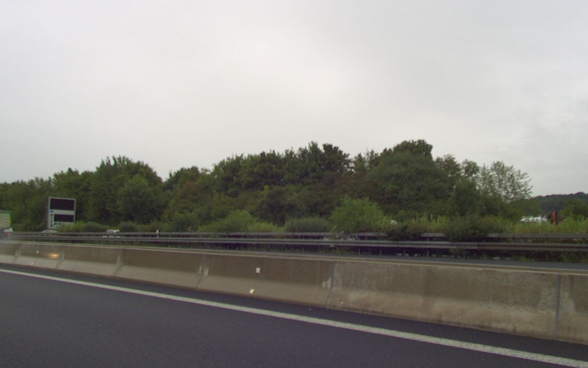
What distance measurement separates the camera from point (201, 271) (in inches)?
414

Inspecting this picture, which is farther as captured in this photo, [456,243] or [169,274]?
[456,243]

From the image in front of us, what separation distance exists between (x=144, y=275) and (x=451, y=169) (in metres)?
52.5

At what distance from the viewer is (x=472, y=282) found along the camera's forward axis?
676 cm

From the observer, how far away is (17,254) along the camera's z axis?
1720 cm

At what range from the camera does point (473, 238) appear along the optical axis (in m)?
22.2

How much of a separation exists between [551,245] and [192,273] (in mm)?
16007

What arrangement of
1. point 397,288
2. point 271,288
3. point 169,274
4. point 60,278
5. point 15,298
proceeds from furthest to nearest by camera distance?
point 60,278 > point 169,274 > point 15,298 > point 271,288 > point 397,288

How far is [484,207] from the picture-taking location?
5455 centimetres

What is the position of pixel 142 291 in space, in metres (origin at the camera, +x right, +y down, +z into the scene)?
(-3.42, 2.35, 10.68)

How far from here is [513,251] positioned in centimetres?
2205

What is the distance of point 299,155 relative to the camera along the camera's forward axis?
66.6 metres

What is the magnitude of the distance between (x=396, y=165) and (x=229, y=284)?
1896 inches

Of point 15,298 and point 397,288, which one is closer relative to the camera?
point 397,288

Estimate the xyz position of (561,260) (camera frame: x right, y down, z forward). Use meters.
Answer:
(11.43, 3.17, 20.71)

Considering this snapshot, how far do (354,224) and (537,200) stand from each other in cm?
4372

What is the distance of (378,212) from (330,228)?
3694 mm

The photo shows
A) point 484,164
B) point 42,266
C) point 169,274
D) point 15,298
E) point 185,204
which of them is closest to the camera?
point 15,298

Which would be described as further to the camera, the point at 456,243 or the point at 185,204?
the point at 185,204

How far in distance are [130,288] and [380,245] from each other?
16.5 m

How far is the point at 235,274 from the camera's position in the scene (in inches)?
389

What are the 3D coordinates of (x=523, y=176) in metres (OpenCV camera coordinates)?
(29.12, -0.88, 62.12)

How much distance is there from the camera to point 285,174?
6930 cm
